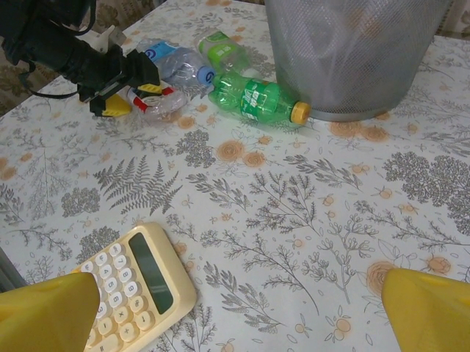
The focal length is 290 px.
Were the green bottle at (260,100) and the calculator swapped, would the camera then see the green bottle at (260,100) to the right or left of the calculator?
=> Left
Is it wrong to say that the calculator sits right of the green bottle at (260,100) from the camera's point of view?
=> Yes
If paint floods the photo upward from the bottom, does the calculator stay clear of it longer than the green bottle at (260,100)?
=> No
